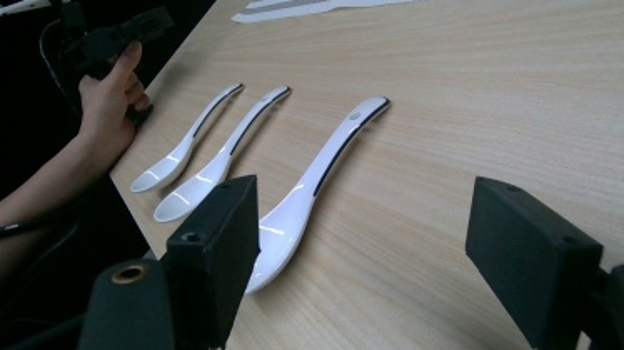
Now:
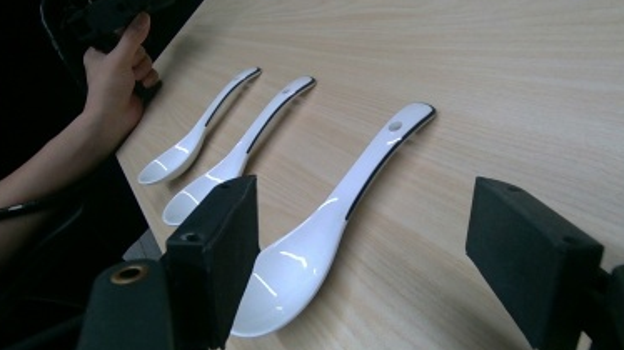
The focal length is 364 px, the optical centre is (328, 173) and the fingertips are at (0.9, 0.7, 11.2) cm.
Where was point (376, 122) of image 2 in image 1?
[340, 117]
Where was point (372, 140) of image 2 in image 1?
[335, 130]
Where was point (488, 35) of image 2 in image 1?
[432, 38]
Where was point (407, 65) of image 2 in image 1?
[367, 68]
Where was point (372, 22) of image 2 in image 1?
[339, 36]
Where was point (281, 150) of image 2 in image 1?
[261, 151]
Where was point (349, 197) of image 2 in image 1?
[315, 179]
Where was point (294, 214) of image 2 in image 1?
[271, 201]
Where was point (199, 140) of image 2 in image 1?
[188, 150]
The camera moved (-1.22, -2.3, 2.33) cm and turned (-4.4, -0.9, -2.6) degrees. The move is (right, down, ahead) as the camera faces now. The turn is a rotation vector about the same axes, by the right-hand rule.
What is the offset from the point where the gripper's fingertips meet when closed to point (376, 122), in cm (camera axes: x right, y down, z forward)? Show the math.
In image 1: (340, 117)
Lens distortion: small
Corrected for the turn = (340, 117) rotated by (4.4, 0.9, 2.6) degrees = (349, 89)
Parallax in y = 89 - 122 = -33 px
Pixels from centre = 89 - 173 = -84 px
Depth = (focal length * move down - pixels from centre * move ahead) / parallax = (364 * (-2.3) - (-84) * 2.33) / (-33) = (-837.2 - (-195.72)) / (-33) = -641.48 / (-33) = 19.4 cm
Right of the camera = (x - centre x) * depth / focal length = (376 - 328) * 19.4 / 364 = 2.6 cm
Down from the camera = (y - centre y) * depth / focal length = (122 - 173) * 19.4 / 364 = -2.7 cm
Offset = (right, down, depth) - fingertips = (2.6, -2.7, 19.4) - (0.9, 0.7, 11.2) = (1.7, -3.4, 8.2) cm
Would closing now pinch that exact spot? no
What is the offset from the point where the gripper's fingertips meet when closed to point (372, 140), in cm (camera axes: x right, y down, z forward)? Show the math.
In image 1: (335, 130)
Lens distortion: small
Corrected for the turn = (335, 130) rotated by (4.4, 0.9, 2.6) degrees = (343, 102)
Parallax in y = 102 - 140 = -38 px
Pixels from centre = 102 - 173 = -71 px
Depth = (focal length * move down - pixels from centre * move ahead) / parallax = (364 * (-2.3) - (-71) * 2.33) / (-38) = (-837.2 - (-165.43)) / (-38) = -671.77 / (-38) = 17.7 cm
Right of the camera = (x - centre x) * depth / focal length = (372 - 328) * 17.7 / 364 = 2.1 cm
Down from the camera = (y - centre y) * depth / focal length = (140 - 173) * 17.7 / 364 = -1.6 cm
Offset = (right, down, depth) - fingertips = (2.1, -1.6, 17.7) - (0.9, 0.7, 11.2) = (1.2, -2.3, 6.5) cm
Would closing now pinch that exact spot? no
